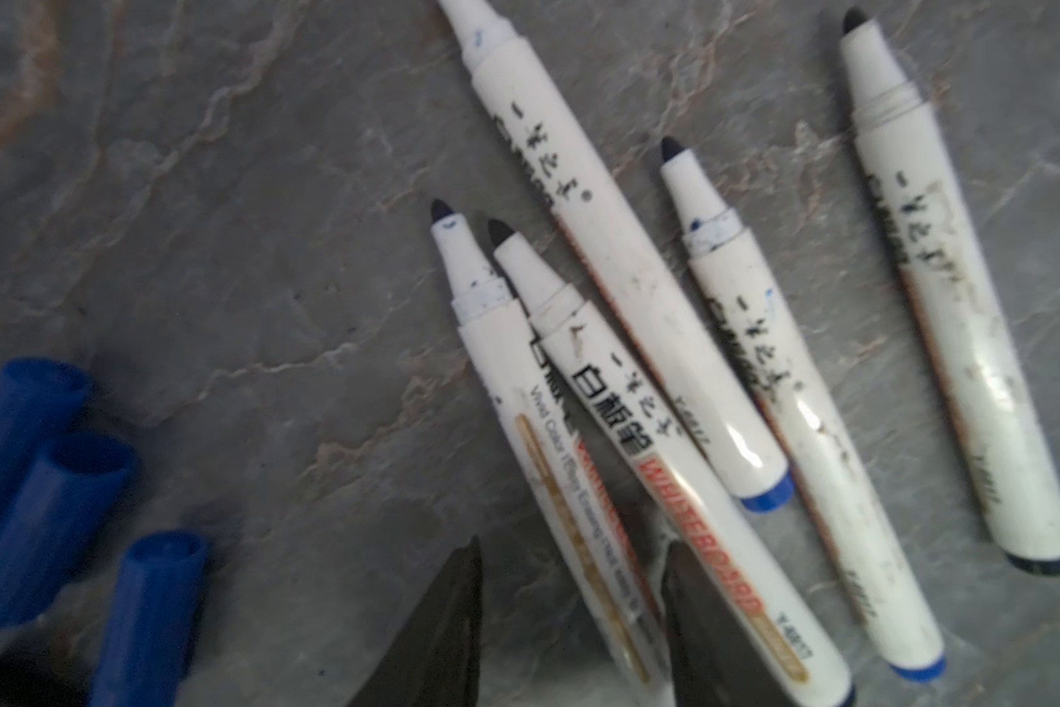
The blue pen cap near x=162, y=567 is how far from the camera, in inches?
The blue pen cap near x=162, y=567 sits about 3.4 inches away.

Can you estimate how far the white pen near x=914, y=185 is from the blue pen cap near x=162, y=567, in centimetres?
Roughly 16.7 centimetres.

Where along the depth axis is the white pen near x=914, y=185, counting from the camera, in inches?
Somewhere near 3.6 inches.

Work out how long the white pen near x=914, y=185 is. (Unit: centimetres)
About 12.4 centimetres.

